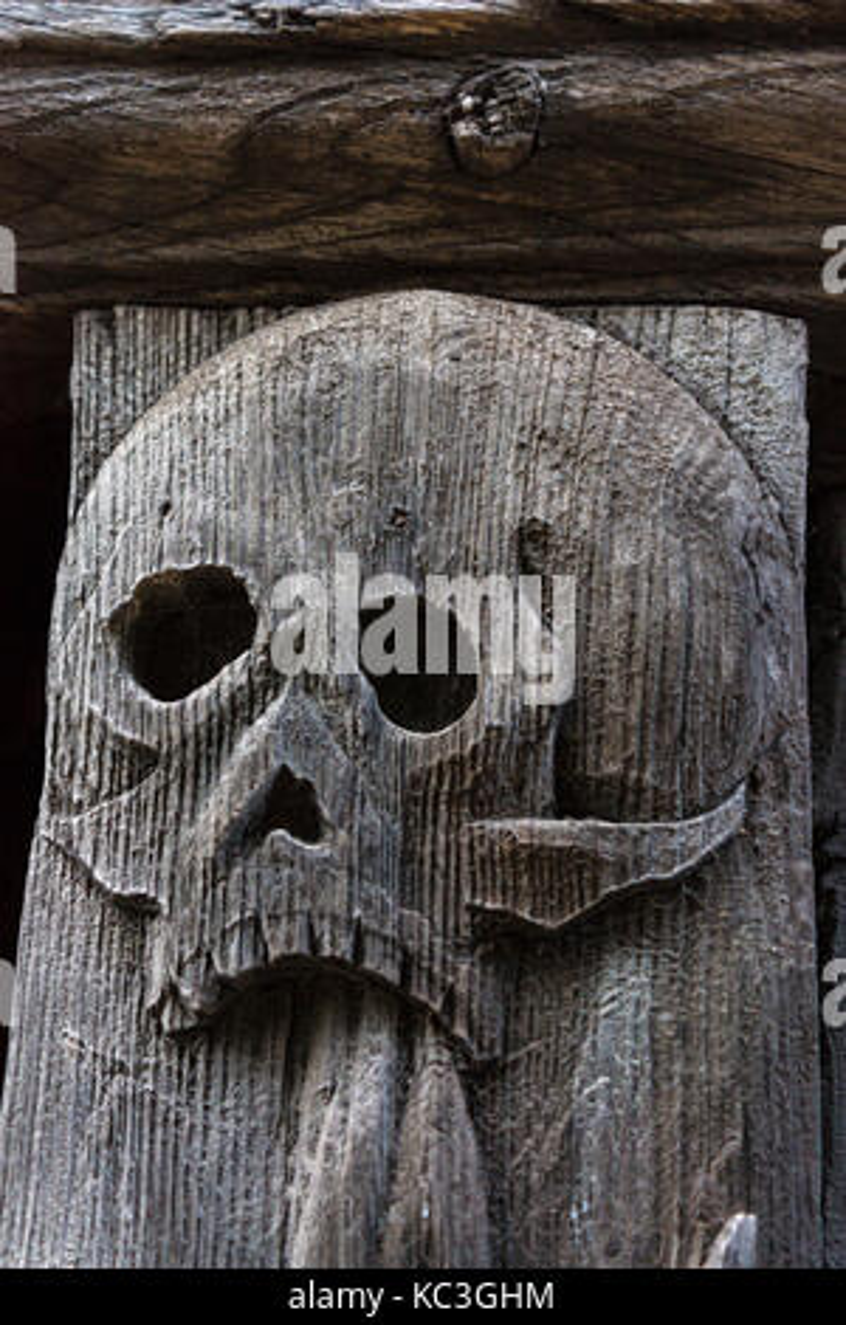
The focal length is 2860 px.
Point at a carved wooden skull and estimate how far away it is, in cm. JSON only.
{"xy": [407, 756], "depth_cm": 73.5}
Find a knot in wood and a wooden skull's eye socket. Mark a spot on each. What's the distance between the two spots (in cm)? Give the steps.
Knot in wood: at (497, 119), depth ≈ 77.7 cm
Wooden skull's eye socket: at (184, 630), depth ≈ 77.3 cm
Offset in the image plane ≈ 16.3 cm
Depth offset = 77.7 − 77.3 = 0.4 cm
Total distance = √(offset in the image plane² + depth offset²) = √(16.3² + 0.4²) = 16.3 cm
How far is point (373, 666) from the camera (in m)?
0.750
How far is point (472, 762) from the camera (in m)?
0.731
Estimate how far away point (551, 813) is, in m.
0.732
